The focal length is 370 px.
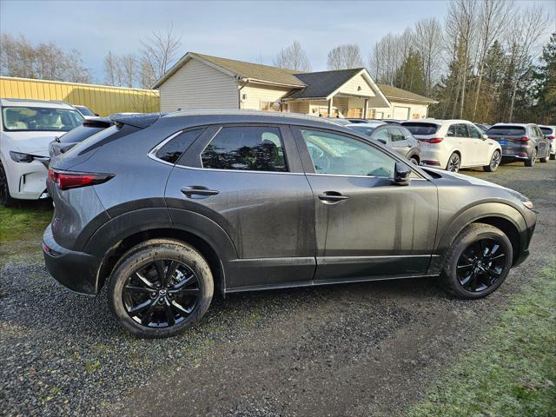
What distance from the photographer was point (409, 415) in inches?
86.6

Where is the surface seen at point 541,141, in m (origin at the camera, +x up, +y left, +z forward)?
(2.95, -11.56, 16.25)

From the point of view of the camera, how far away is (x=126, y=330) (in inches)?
114

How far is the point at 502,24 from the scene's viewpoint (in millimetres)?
37688

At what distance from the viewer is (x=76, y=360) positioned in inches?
102

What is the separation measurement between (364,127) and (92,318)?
7703mm

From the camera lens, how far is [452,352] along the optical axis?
9.26 feet

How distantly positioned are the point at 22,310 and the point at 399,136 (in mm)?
8653

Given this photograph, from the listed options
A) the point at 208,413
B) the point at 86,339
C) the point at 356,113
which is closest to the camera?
the point at 208,413

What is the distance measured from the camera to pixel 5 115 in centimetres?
661

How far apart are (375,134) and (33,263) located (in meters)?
7.41

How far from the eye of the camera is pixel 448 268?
3527 mm

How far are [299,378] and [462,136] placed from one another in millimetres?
10418

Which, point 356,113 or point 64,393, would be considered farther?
point 356,113

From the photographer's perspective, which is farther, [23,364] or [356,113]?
[356,113]

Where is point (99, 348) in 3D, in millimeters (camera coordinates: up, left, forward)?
(-1039, 1322, 2746)

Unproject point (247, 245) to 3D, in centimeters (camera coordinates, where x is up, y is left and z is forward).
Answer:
(-29, 25, 296)

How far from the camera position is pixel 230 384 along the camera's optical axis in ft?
7.95

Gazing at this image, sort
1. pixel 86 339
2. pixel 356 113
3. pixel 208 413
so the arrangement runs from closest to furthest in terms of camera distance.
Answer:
pixel 208 413 → pixel 86 339 → pixel 356 113

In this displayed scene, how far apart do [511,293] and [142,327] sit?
11.8ft

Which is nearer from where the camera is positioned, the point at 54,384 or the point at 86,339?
the point at 54,384

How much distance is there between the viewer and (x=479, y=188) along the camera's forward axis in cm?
354

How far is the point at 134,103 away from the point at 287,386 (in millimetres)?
28788
